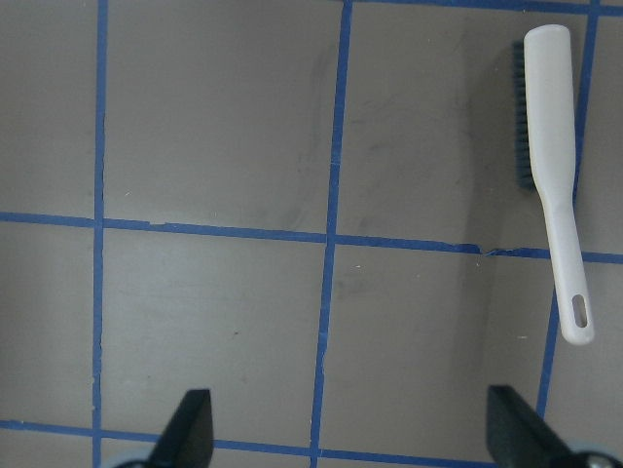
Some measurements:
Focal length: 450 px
From the fingertips, how would one move along the gripper's axes to arrive at the brush at (x=541, y=58)? (Unit: inches) Format: JSON Use signs: + is right and up and forward.
Answer:
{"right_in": 7.3, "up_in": 7.4, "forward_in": 9.6}
I'm aiming for the handle at (x=569, y=278): left or right from here? Format: JSON
Answer:
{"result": "right"}
How much farther forward along the approach axis is the handle at (x=569, y=278) than the fingertips? (Unit: inches) Format: JSON
Answer:
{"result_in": 8.9}
